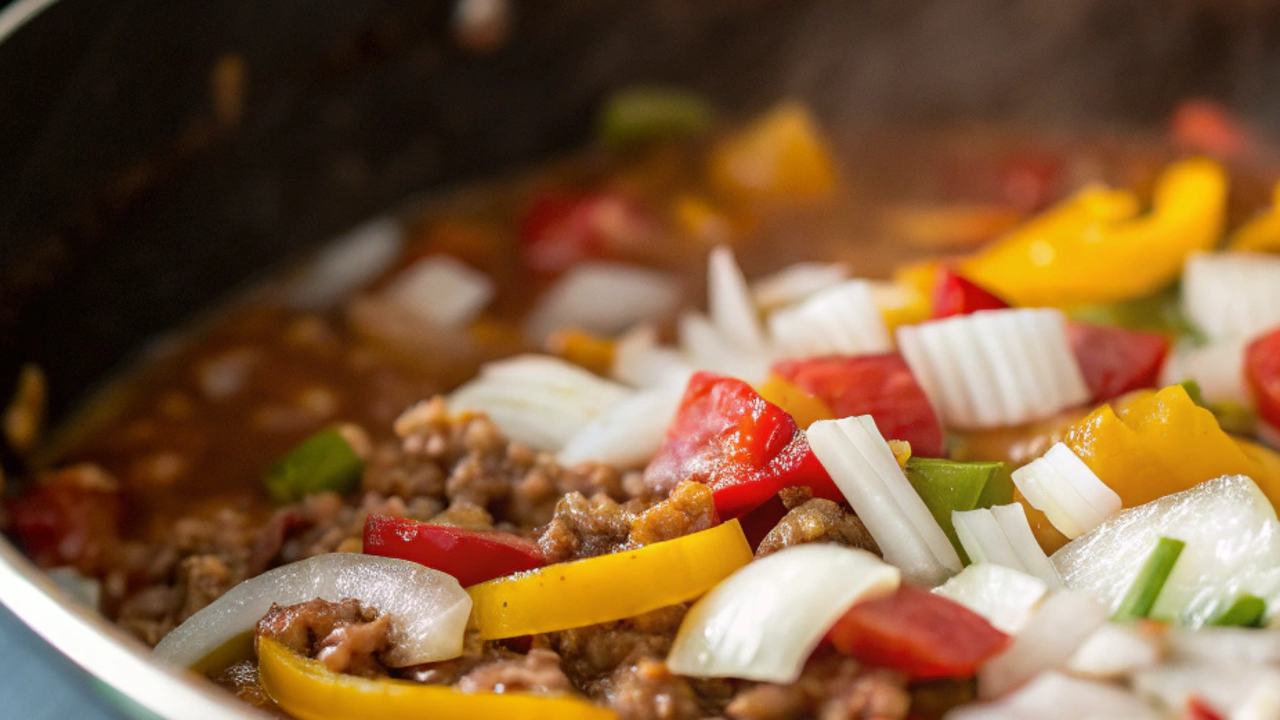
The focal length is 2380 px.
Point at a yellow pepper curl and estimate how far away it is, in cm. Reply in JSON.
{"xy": [1107, 243], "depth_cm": 44.7}
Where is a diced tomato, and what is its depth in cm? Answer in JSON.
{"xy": [918, 635], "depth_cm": 31.1}
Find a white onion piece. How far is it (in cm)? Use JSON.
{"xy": [336, 579], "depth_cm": 34.8}
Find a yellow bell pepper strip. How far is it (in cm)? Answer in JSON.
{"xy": [422, 705], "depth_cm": 31.0}
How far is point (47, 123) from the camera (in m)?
0.415
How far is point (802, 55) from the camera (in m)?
0.552
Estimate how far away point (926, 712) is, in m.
0.316
